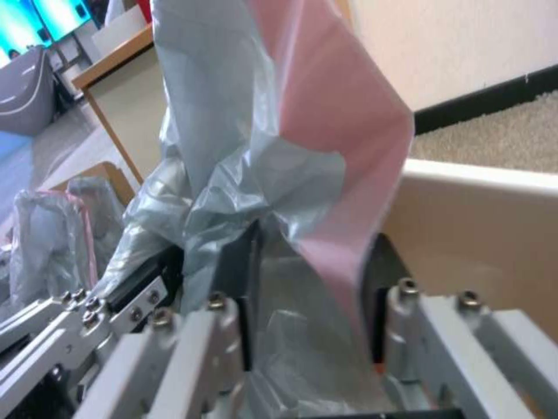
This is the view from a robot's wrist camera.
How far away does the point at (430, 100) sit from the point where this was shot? Its depth is about 73.4 cm.
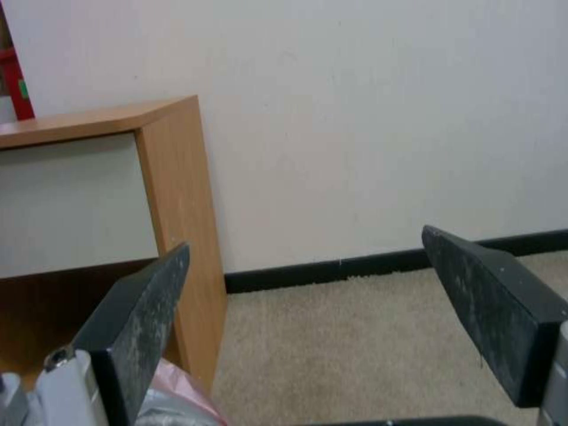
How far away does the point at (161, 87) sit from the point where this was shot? Its depth is about 72.7 cm.
